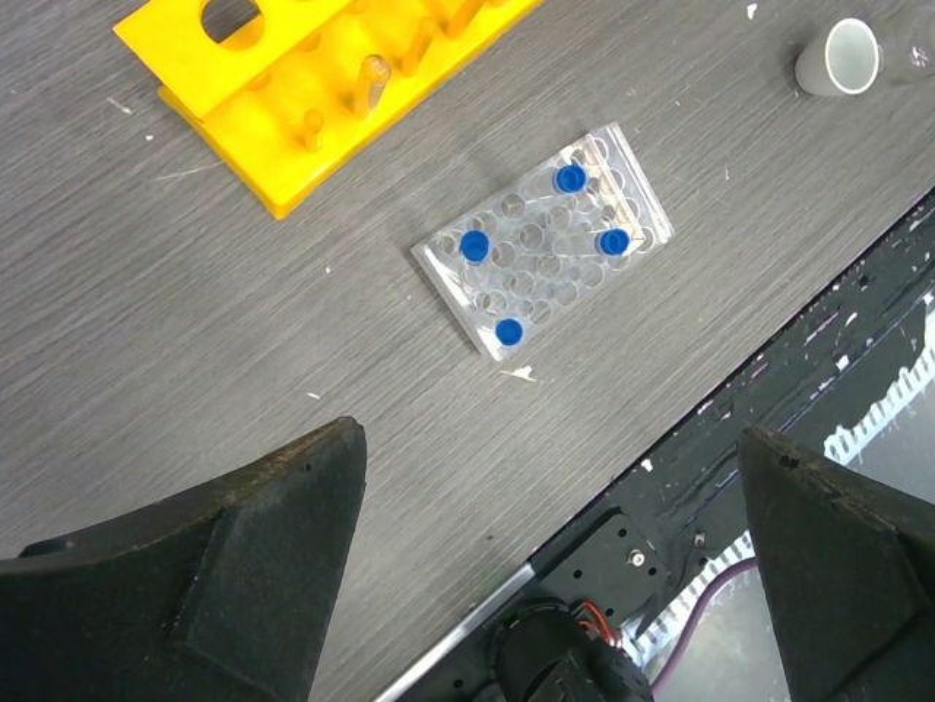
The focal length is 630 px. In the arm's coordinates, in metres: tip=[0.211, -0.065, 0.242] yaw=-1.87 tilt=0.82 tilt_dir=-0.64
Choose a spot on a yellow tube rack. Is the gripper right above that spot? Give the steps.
Yellow tube rack: pixel (288, 94)
Going straight down, the gripper lands at: (421, 342)
Offset right in the image ≈ -0.065 m
Offset up in the image ≈ 0.127 m
Image right, in the arm's axes = (cos(yaw), sin(yaw)) = (cos(-1.87), sin(-1.87)) = (-0.295, -0.956)
Image up, in the arm's axes = (-sin(yaw), cos(yaw)) = (0.956, -0.295)
Move = offset right * image right + offset up * image up = -0.065 * (-0.295, -0.956) + 0.127 * (0.956, -0.295) = (0.141, 0.025) m
New position = tip + move = (0.211, -0.065) + (0.141, 0.025) = (0.352, -0.040) m
Distance to move = sqrt(0.141^2 + 0.025^2) = 0.143 m
Lined up (within 0.02 m)? 0.143 >= 0.02, so no
